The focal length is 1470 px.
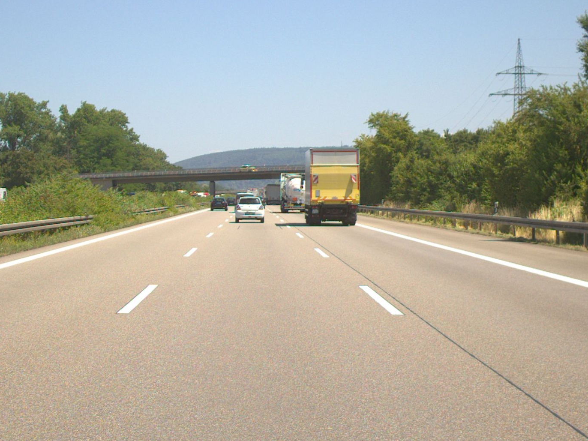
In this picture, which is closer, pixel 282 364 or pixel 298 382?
pixel 298 382

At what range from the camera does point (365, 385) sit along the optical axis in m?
11.8

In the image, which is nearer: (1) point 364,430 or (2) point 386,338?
(1) point 364,430

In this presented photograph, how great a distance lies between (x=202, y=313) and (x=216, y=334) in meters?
2.96

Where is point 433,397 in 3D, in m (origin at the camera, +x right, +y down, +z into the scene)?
(1.05, 1.33, 11.12)

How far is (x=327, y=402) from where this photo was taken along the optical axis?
10.8 meters

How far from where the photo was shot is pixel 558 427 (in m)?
9.76

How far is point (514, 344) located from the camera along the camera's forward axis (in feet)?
49.4

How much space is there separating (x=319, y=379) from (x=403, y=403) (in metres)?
1.54

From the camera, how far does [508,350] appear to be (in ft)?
47.7

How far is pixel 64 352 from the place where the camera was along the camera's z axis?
46.3 ft

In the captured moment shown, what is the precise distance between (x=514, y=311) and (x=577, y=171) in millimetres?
44749

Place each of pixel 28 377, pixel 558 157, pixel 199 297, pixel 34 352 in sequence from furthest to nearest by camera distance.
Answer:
pixel 558 157, pixel 199 297, pixel 34 352, pixel 28 377

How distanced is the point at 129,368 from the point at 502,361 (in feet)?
11.2

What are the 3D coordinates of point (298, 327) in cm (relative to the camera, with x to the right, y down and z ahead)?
(6, 122, 1690)

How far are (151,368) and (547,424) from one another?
13.7ft

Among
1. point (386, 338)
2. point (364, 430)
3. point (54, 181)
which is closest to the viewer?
point (364, 430)

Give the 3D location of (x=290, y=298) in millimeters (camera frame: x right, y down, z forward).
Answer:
(-45, 1137, 21645)

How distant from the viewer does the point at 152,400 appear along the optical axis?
35.7 ft

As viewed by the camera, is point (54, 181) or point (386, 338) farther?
point (54, 181)

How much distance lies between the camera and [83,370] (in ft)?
41.9

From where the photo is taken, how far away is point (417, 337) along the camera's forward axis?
625 inches

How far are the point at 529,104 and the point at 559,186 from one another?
13.3 feet
